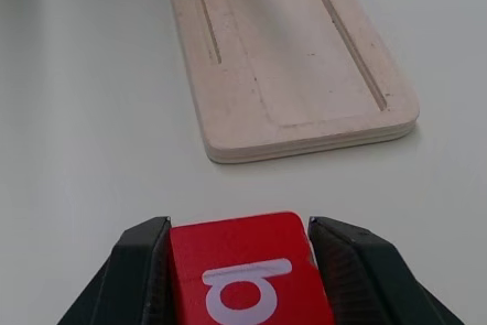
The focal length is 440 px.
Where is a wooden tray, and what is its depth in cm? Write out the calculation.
Position in the image: (295, 75)
Edges: (184, 53), (363, 12)
Span in the image = sqrt((363 - 184)^2 + (53 - 12)^2) = 184 px
Actual span ≈ 5.8 cm
Depth = focal length * actual span / span in the image = 440 * 5.8 / 184 = 13.9 cm
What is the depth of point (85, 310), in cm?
6.6
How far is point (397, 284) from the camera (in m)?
0.068
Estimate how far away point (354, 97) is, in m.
0.122
